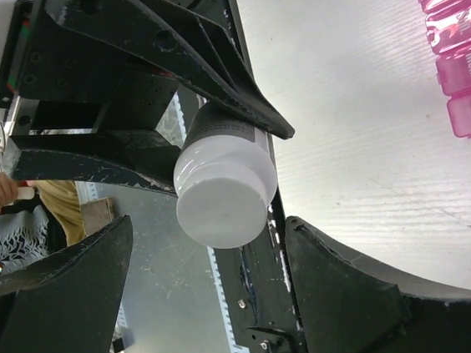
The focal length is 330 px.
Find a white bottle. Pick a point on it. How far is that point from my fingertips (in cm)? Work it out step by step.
Where the fingertips would meet: pixel (208, 223), depth ≈ 14.9 cm
White bottle: pixel (225, 173), depth ≈ 12.8 cm
Ahead = object depth - fingertip depth = 12.8 - 14.9 = -2.1 cm
Right of the fingertips ≈ 0.7 cm
Down from the fingertips ≈ -2.2 cm
Distance = √(ahead² + right² + down²) = √((-2.1)² + 0.7² + (-2.2)²) = 3.1 cm
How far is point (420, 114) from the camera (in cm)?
24.3
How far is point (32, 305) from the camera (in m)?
0.07
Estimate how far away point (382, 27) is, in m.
0.25
